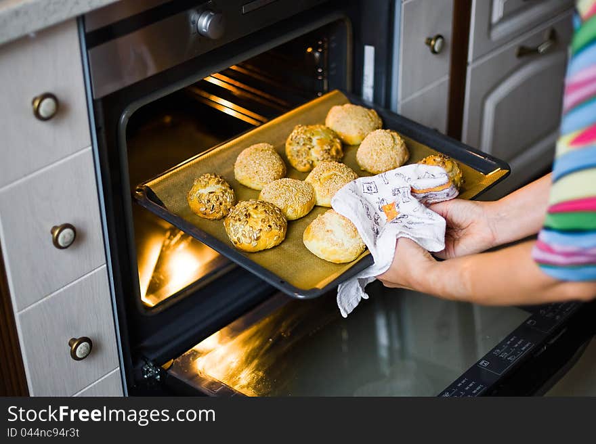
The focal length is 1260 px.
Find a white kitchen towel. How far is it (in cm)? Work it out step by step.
Pixel: (392, 218)
Edge pixels: (338, 306), (430, 166)
Span in the image = √((430 - 338)² + (306 - 166)²) = 168 px
Real span ≈ 21.6 cm
Distance = focal length × real span / span in the image = 1260 × 21.6 / 168 = 162.0 cm
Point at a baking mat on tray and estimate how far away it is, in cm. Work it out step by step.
Pixel: (292, 250)
Edge pixels: (137, 202), (506, 164)
Span in the image = √((506 - 137)² + (202 - 164)²) = 371 px
Real span ≈ 50.5 cm
Distance = focal length × real span / span in the image = 1260 × 50.5 / 371 = 171.5 cm
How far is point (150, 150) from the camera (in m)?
1.816
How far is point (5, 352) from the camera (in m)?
1.598
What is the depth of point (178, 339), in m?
1.795
